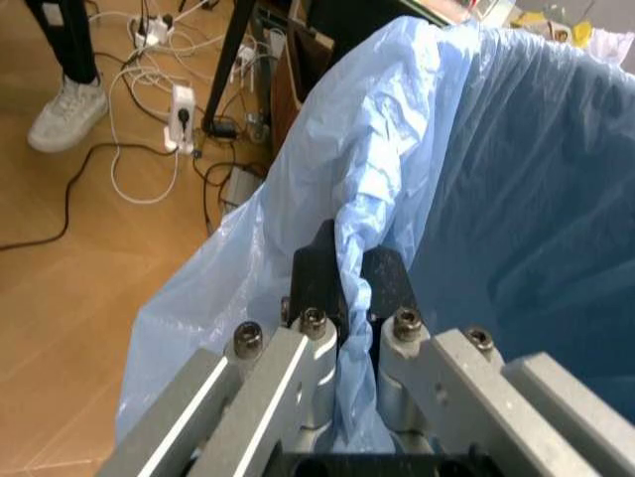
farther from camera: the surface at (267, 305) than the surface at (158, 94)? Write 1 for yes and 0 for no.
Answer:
0
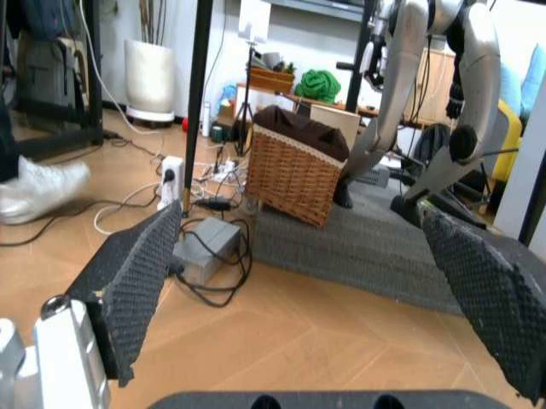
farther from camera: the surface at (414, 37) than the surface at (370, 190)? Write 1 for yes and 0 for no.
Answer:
0
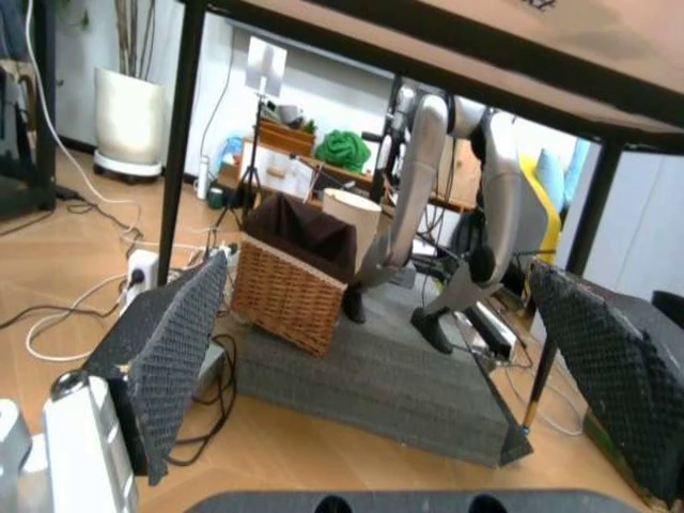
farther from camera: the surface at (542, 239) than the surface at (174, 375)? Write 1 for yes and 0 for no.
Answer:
1
